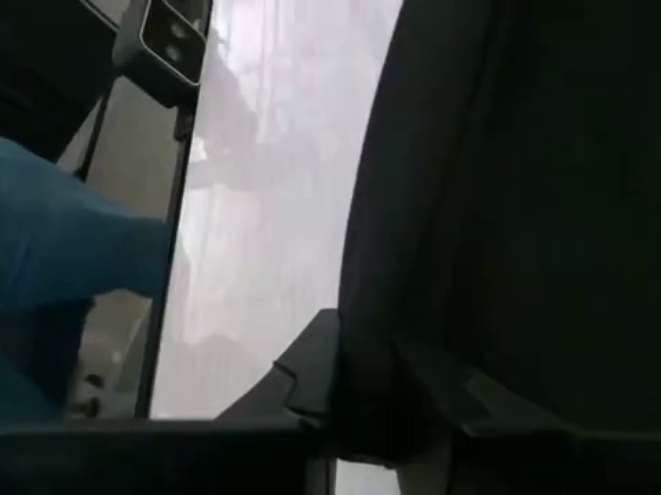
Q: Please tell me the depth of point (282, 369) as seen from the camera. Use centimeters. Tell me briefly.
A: About 7.3 centimetres from the camera.
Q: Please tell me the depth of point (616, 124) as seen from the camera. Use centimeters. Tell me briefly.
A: About 14.1 centimetres from the camera.
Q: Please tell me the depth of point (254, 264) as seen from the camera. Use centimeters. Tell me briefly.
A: About 19.7 centimetres from the camera.
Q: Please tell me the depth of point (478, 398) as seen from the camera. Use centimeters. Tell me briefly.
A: About 6.5 centimetres from the camera.
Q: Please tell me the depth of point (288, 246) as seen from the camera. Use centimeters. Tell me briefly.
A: About 19.1 centimetres from the camera.
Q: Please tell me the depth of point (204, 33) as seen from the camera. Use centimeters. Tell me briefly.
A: About 27.9 centimetres from the camera.
